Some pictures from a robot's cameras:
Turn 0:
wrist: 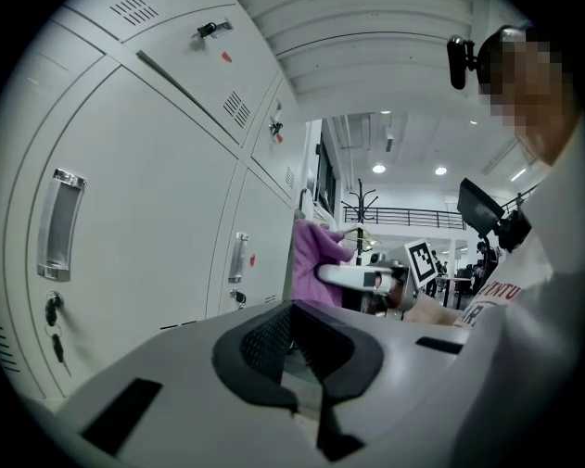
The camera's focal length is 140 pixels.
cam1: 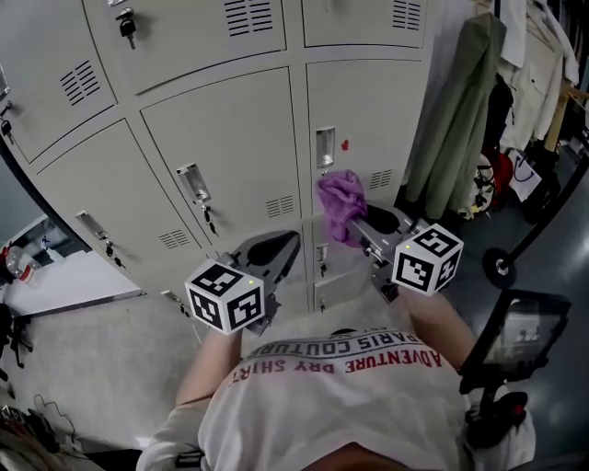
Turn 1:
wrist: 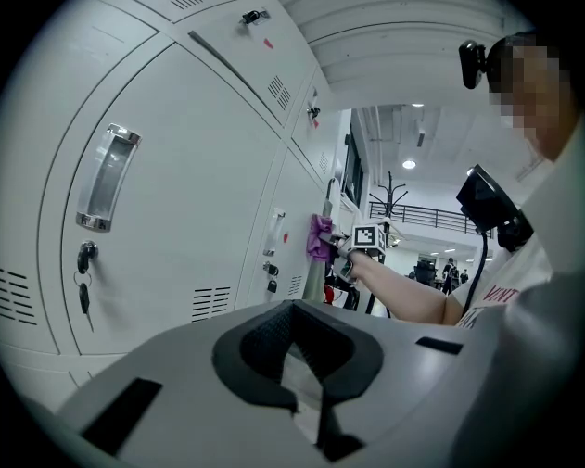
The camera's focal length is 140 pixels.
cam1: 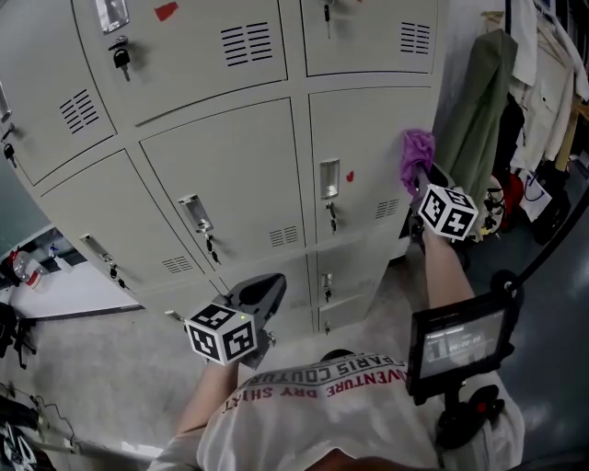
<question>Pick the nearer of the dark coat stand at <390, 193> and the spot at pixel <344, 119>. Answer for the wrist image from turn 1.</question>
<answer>It looks like the dark coat stand at <390, 193> is nearer.</answer>
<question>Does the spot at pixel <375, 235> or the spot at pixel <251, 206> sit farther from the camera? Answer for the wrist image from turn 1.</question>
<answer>It's the spot at pixel <375, 235>.</answer>
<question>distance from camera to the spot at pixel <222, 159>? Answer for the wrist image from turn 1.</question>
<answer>Maybe 182 mm.</answer>
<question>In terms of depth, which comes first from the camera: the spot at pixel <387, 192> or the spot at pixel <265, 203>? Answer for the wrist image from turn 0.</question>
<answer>The spot at pixel <265, 203>, it seems.</answer>
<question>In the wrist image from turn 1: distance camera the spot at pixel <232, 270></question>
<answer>It's roughly 233 mm from the lens.</answer>
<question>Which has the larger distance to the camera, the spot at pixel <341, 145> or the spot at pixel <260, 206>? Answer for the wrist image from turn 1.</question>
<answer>The spot at pixel <341, 145>, I'd say.</answer>
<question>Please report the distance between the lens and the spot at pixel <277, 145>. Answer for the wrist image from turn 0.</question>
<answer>Its depth is about 397 mm.</answer>
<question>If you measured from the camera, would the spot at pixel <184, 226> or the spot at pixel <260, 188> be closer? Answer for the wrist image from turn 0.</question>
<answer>The spot at pixel <184, 226> is in front.</answer>
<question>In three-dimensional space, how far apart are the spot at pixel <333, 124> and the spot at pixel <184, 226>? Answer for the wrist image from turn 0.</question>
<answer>They're about 4907 mm apart.</answer>
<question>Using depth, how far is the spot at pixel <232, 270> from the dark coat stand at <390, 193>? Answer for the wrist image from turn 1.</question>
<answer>Roughly 1504 mm in a straight line.</answer>
